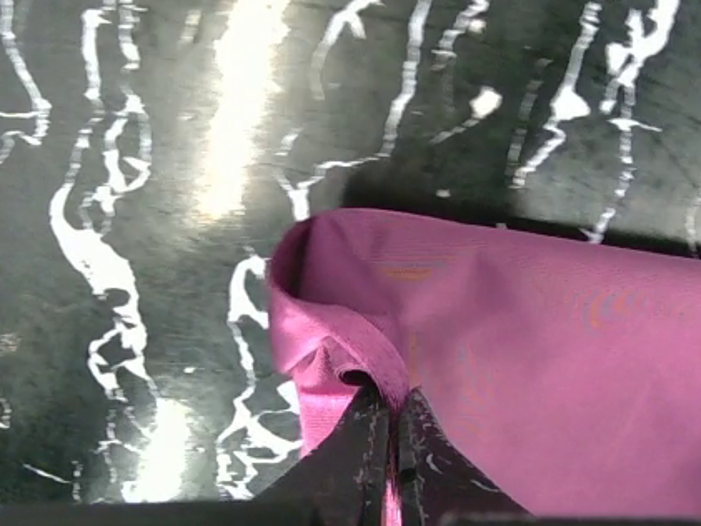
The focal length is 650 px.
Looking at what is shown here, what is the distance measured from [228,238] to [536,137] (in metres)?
0.09

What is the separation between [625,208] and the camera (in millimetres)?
171

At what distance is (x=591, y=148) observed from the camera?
0.17 meters

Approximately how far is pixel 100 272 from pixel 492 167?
0.12m

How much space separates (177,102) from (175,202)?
1.09 inches

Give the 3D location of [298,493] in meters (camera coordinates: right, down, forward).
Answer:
(-0.007, 0.031, 0.084)

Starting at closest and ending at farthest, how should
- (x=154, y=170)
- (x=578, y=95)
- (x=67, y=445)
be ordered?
1. (x=578, y=95)
2. (x=154, y=170)
3. (x=67, y=445)

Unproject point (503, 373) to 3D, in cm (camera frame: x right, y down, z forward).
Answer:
(4.8, 3.4, 19.7)

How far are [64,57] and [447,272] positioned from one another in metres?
0.12

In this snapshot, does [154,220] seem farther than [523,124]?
Yes

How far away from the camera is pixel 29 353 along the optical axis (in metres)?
0.22

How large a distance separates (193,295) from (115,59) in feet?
0.22

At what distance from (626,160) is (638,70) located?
0.87 inches

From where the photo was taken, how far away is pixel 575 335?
18.9 centimetres

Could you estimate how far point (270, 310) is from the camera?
0.20 m

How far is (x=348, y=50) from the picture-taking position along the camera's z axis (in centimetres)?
16.7

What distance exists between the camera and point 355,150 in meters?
0.18

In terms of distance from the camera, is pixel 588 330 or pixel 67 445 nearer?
pixel 588 330

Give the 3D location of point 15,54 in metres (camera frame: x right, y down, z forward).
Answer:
(-0.086, -0.053, 0.180)

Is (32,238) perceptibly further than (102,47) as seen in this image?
Yes

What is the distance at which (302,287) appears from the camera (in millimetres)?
193

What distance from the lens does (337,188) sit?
181mm

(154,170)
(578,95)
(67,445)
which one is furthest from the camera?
(67,445)
